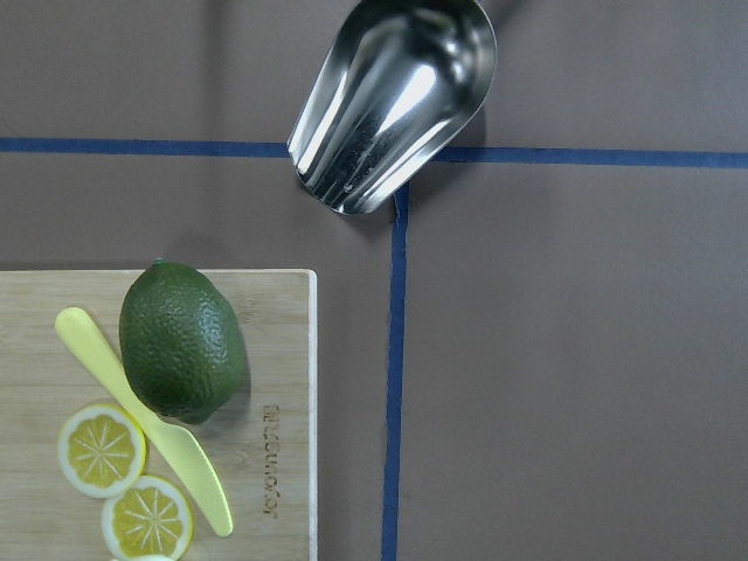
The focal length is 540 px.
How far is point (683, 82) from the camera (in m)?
0.35
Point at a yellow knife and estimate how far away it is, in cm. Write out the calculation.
Pixel: (188, 459)
Endpoints: (65, 310), (231, 517)
Size in pixels = √((231 - 65)² + (517 - 310)²) = 265 px
True size ≈ 16.8 cm
Depth = focal length × true size / size in pixels = 540 × 16.8 / 265 = 34.2 cm
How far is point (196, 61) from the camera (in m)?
0.37
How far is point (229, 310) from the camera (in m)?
0.32
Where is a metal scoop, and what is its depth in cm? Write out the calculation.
Pixel: (390, 106)
Endpoints: (321, 66), (458, 132)
Size in pixels = √((458 - 321)² + (132 - 66)²) = 152 px
True size ≈ 9.4 cm
Depth = focal length × true size / size in pixels = 540 × 9.4 / 152 = 33.4 cm
